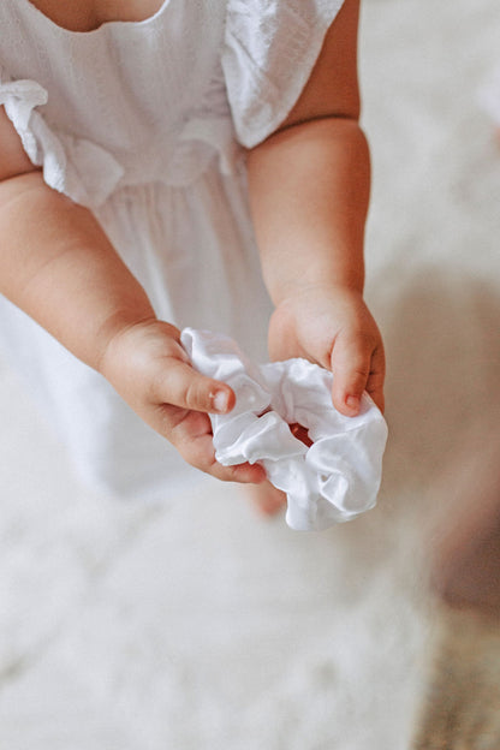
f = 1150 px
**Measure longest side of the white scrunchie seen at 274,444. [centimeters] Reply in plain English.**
At full length, the white scrunchie seen at 274,444 measures close to 10.5 cm.

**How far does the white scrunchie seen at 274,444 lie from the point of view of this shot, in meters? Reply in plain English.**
From the viewpoint of this photo, the white scrunchie seen at 274,444 is 0.460 m away.

